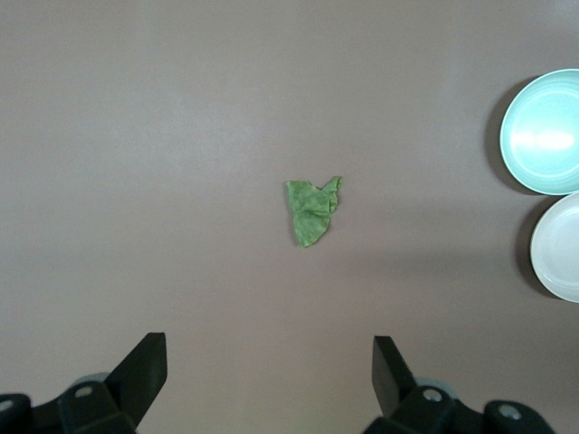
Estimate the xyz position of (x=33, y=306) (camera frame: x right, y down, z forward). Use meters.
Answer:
(-0.501, 0.166, 0.671)

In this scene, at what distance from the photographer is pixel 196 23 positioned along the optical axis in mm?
584

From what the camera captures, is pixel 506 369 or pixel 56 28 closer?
pixel 56 28

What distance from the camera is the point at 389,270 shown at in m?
0.63

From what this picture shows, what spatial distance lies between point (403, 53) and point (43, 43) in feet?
2.01

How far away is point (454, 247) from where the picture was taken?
0.62 meters

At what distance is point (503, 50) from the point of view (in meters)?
0.57

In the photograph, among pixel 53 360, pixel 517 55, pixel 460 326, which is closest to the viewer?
pixel 517 55

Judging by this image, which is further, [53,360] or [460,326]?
[53,360]

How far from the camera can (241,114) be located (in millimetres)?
602

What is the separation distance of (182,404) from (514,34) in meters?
0.89

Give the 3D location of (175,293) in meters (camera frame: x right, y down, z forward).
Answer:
(-0.218, 0.136, 0.654)

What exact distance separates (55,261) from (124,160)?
238 millimetres

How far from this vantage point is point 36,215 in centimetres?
64.4

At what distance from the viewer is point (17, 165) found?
0.63 metres

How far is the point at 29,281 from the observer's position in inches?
26.12

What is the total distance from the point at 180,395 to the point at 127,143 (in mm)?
491

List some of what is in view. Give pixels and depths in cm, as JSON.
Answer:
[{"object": "lettuce", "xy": [314, 211], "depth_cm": 61.0}, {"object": "beige-pink plate", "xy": [561, 249], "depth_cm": 60.2}]
